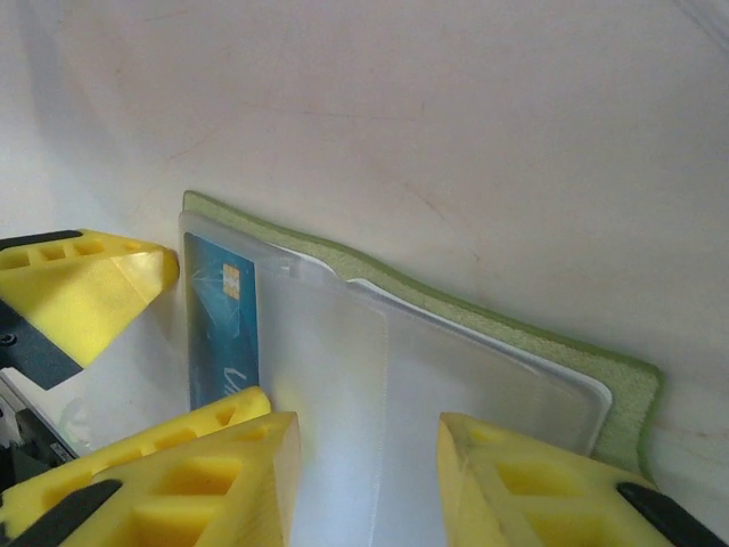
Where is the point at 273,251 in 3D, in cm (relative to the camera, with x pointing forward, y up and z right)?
(14.2, 0.7, -2.8)

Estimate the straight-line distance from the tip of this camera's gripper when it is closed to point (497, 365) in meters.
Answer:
0.034

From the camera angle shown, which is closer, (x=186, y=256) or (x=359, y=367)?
(x=359, y=367)

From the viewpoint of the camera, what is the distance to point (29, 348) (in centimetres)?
16.8

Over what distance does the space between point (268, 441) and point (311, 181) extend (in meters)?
0.076

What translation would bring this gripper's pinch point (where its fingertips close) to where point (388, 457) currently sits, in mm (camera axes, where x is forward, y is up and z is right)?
(37, -20, 6)

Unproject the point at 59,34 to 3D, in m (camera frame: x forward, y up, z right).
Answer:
(0.201, 0.108, -0.137)

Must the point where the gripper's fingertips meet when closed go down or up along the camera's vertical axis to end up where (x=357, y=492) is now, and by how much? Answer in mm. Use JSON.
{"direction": "down", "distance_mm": 38}

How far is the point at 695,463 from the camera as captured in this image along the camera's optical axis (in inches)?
3.38

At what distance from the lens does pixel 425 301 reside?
11.1 cm

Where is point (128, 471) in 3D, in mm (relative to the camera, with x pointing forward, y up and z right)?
(67, -30, -36)

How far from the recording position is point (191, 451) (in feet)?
0.240

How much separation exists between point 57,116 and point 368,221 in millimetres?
198

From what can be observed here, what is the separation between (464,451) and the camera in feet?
0.240

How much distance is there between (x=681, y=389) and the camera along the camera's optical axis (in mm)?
84

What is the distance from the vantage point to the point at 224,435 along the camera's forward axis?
0.259ft

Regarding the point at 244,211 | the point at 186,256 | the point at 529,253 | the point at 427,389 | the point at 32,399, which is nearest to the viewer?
the point at 529,253

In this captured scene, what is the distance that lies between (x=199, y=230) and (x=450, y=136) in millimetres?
105

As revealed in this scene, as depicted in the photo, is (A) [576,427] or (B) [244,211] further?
(B) [244,211]

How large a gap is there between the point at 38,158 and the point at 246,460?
0.871ft

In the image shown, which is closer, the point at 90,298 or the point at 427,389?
the point at 427,389

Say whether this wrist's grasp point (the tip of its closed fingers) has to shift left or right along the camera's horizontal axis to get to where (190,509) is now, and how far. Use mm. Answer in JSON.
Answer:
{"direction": "left", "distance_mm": 24}

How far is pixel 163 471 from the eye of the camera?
2.66 inches

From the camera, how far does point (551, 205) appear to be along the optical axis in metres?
0.091

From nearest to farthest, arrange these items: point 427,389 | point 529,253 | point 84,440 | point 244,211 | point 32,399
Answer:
point 529,253
point 427,389
point 244,211
point 84,440
point 32,399

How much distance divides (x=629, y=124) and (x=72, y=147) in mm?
242
